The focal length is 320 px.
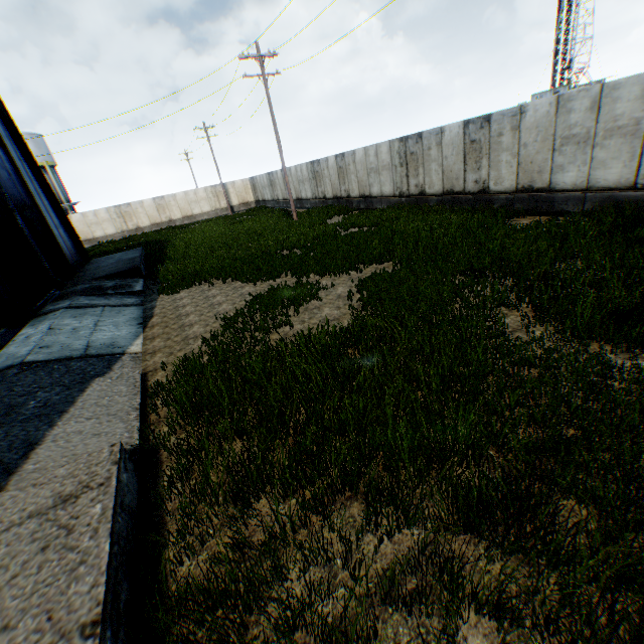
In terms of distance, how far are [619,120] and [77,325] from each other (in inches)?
657

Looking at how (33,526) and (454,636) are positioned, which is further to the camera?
(33,526)

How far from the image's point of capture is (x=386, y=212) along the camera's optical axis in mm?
17344

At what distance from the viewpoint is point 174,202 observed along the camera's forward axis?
1535 inches

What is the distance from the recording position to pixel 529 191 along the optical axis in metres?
12.1

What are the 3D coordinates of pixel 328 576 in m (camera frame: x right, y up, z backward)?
(0.05, -2.09, -2.65)

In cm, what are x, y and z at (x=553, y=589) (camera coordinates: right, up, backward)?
(176, -203, -245)

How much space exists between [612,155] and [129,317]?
15682 mm

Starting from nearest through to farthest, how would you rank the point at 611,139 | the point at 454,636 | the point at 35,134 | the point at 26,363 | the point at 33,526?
the point at 454,636, the point at 33,526, the point at 26,363, the point at 611,139, the point at 35,134

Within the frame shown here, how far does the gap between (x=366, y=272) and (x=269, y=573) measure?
8.38m

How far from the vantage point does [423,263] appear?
9.15 meters

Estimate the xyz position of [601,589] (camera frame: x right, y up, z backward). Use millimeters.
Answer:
(1863, -1783, -2148)

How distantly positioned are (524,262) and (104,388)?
961 cm

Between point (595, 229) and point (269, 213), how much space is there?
2516 cm

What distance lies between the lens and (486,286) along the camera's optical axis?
7160 mm

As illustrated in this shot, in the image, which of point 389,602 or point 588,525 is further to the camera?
point 588,525

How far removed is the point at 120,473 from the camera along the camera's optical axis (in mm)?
3555

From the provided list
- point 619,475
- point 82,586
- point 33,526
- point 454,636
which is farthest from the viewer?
point 33,526

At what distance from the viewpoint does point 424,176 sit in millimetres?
16328

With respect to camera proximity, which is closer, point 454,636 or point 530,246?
point 454,636

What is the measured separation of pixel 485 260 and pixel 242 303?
22.4ft

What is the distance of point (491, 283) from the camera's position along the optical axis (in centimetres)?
731

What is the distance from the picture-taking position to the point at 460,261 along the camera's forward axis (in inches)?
336
